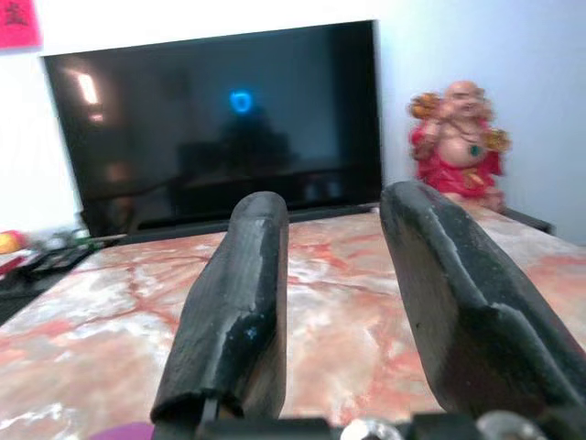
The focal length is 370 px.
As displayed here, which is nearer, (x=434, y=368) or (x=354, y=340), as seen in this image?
(x=434, y=368)

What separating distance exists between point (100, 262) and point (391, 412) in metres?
0.67

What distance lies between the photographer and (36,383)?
1.268 ft

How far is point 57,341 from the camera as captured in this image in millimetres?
465

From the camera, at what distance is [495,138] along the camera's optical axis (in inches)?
46.80

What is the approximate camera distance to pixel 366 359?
0.36m

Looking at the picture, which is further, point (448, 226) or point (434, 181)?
point (434, 181)

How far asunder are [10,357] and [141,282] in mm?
204

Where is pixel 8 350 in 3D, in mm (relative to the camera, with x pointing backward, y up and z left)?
(-461, -170, 358)

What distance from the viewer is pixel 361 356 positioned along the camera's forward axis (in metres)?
0.37

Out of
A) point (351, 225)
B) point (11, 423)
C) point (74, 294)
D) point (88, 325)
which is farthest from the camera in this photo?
point (351, 225)

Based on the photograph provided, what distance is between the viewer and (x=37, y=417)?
1.103ft

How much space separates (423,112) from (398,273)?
4.160ft

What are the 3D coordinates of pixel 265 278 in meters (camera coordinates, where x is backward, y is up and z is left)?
(-0.063, -0.011, 0.005)

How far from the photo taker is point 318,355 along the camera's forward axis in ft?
1.23

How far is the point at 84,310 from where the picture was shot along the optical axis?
0.54 meters

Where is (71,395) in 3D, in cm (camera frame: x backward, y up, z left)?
(-36.0, -17.8, 21.8)

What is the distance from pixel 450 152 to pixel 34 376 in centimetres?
119.0

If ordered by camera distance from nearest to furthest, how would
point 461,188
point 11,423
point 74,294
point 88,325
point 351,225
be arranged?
point 11,423 → point 88,325 → point 74,294 → point 351,225 → point 461,188

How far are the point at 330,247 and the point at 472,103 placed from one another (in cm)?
83.7

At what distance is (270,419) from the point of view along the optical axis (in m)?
0.06

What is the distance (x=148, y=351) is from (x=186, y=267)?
0.26 m
